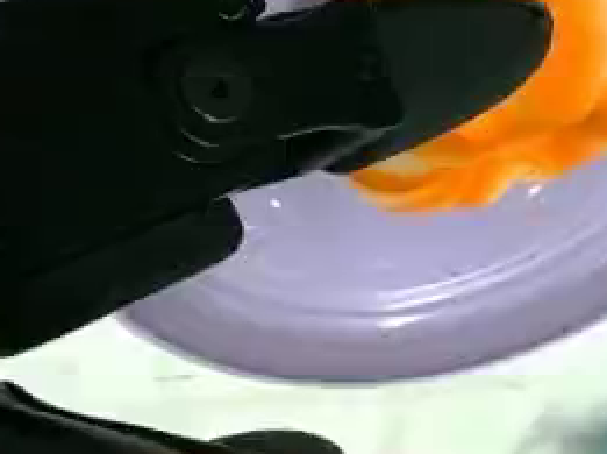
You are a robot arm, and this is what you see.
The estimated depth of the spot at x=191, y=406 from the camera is 0.34 m.
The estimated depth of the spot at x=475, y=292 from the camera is 0.30 m.
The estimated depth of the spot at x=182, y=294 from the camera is 0.27 m.
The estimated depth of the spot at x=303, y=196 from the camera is 0.26 m.
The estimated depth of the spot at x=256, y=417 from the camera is 0.35 m.
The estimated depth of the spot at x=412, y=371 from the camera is 0.30 m.
